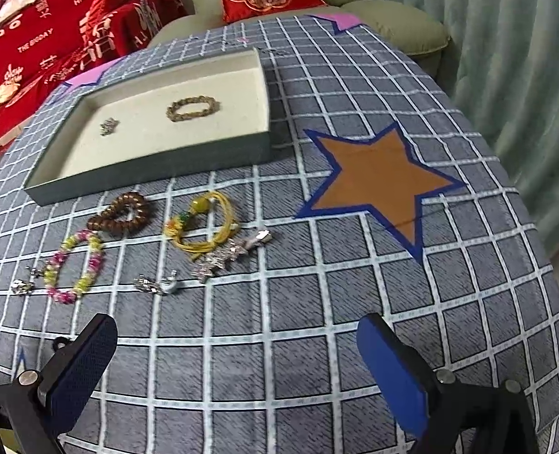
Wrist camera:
How far is the spot at pixel (50,214) located from the silver pendant seen at (21,286), in cm?
Answer: 9.0
Tell me the distance between the camera and the spot at pixel (395,147). Give it in cm.
Answer: 25.4
The spot at pixel (138,92) is how far from the camera, in cm?
Answer: 36.4
Work out how far the silver pendant seen at (21,286) is from the camera's viewpoint. Give it in cm.
Answer: 19.5
Identify whichever of the spot at pixel (85,13) and the table seen at (336,336) lies farther from the camera.
Answer: spot at pixel (85,13)
Given the shallow grey tray seen at (151,178) and the spot at pixel (372,253), return the one closer to the camera.
Answer: spot at pixel (372,253)
So how far away from us is the spot at pixel (50,214) in this picture, in cm?
Answer: 24.5
